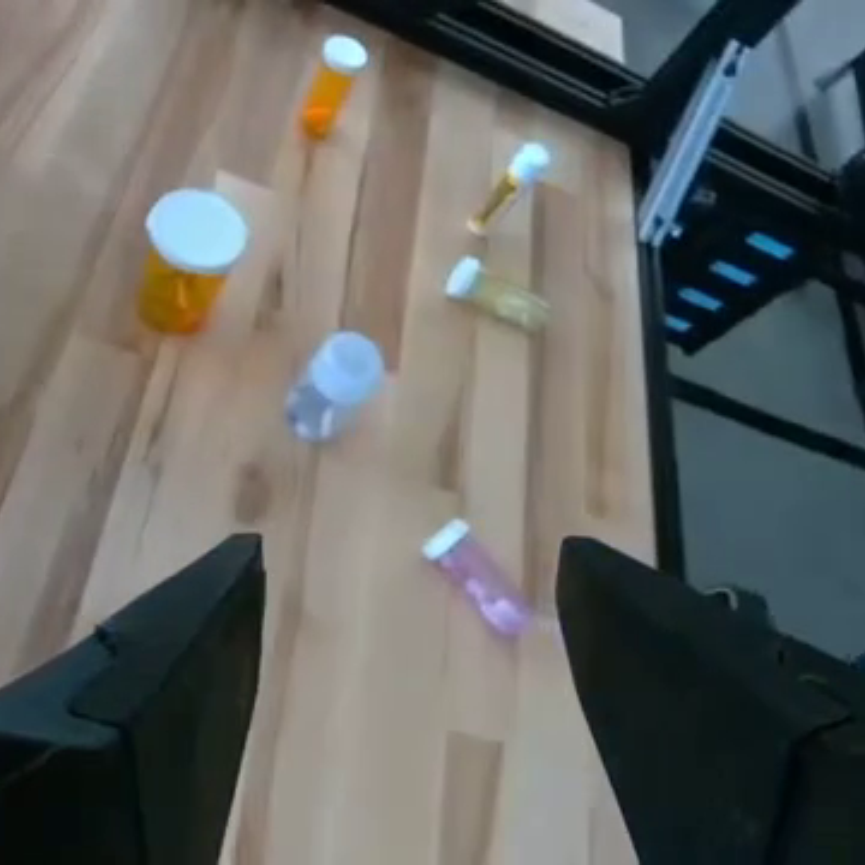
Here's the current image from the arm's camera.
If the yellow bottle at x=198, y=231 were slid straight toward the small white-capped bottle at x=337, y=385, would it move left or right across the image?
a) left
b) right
b

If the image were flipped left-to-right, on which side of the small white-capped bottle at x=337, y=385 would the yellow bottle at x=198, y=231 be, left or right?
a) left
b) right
b

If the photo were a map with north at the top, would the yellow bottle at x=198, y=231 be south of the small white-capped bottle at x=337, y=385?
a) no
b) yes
a

